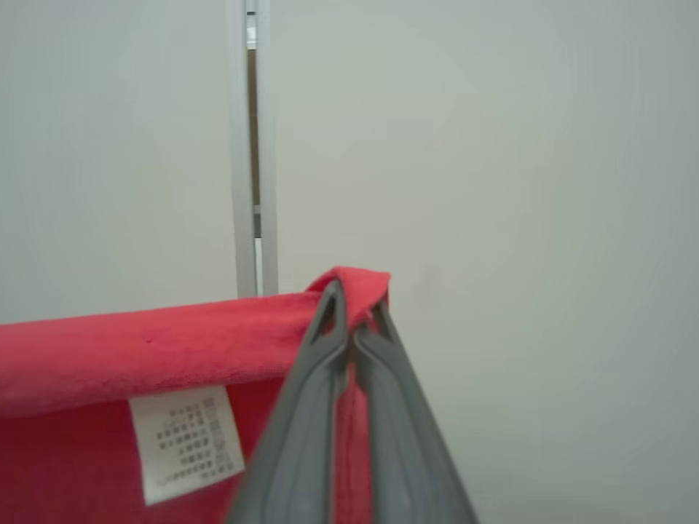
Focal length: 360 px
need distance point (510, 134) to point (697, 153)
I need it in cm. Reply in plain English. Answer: The distance is about 34.8 cm.
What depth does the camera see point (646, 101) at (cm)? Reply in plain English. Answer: Point (646, 101) sits about 64.1 cm away.
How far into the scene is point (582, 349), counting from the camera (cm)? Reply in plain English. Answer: I'd estimate 69.5 cm.
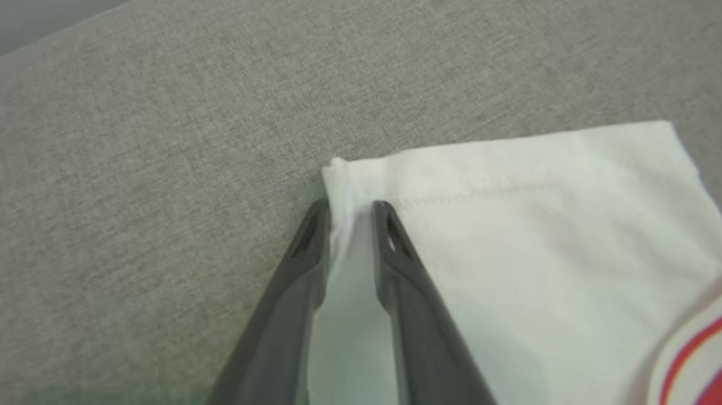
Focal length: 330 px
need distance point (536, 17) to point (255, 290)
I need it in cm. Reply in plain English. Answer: The distance is about 14.2 cm.
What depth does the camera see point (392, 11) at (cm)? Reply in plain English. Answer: Point (392, 11) sits about 12.0 cm away.
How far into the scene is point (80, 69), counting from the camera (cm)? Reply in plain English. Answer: I'd estimate 10.4 cm.
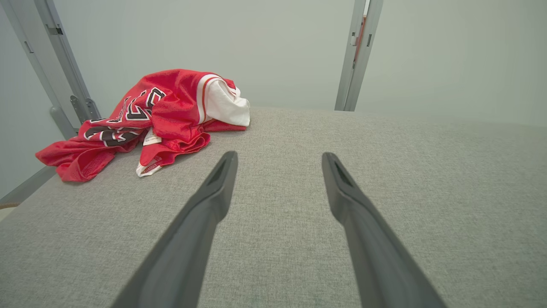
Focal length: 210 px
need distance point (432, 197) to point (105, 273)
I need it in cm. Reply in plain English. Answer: The distance is about 34.4 cm.
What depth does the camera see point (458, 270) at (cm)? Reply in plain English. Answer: Point (458, 270) sits about 17.6 cm away.
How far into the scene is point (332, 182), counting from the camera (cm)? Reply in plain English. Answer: I'd estimate 8.7 cm.
